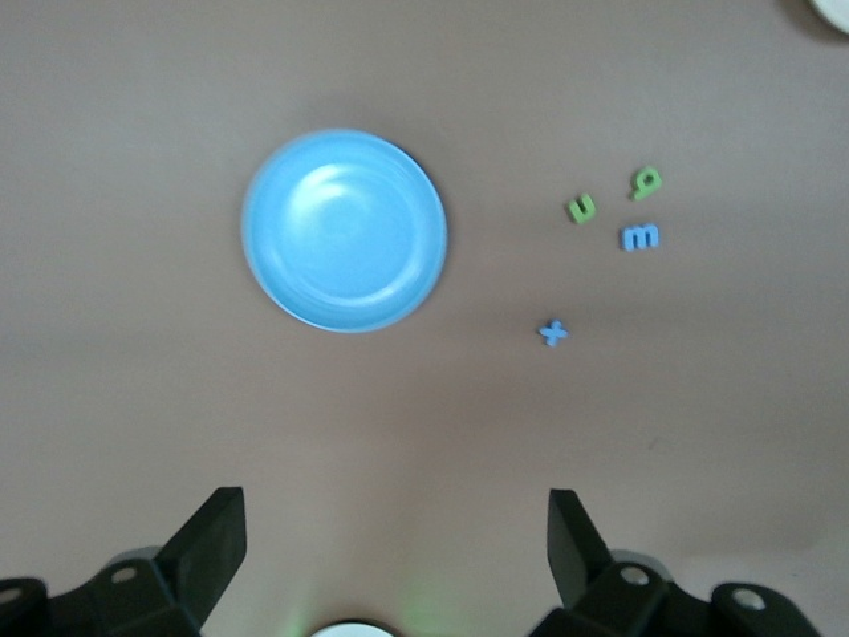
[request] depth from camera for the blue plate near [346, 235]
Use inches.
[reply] 21.0 inches
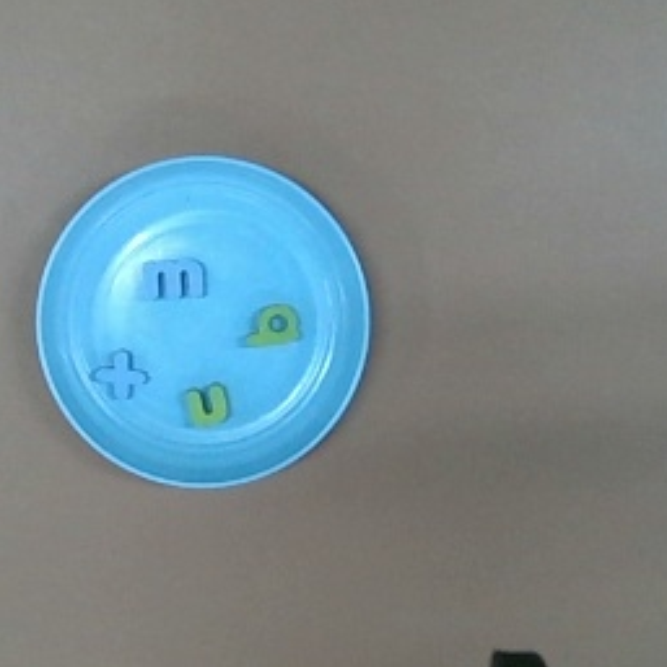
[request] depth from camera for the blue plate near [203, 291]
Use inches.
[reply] 24.5 inches
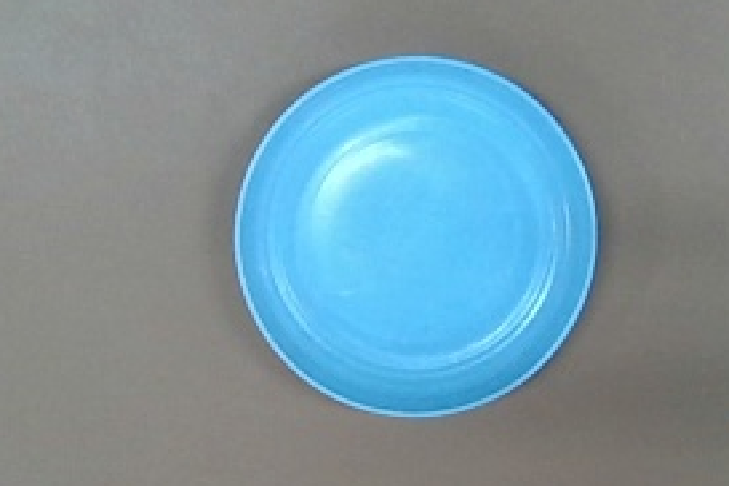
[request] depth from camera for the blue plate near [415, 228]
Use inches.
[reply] 23.2 inches
